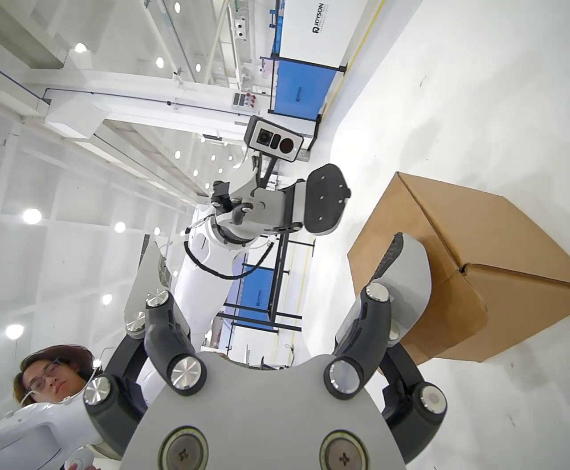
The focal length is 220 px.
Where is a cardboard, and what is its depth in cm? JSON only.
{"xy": [501, 276], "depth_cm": 7.8}
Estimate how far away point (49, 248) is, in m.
2.713
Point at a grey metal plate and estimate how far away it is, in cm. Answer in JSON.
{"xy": [258, 420], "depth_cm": 5.0}
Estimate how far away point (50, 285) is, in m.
2.740
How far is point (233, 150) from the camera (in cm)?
525.6
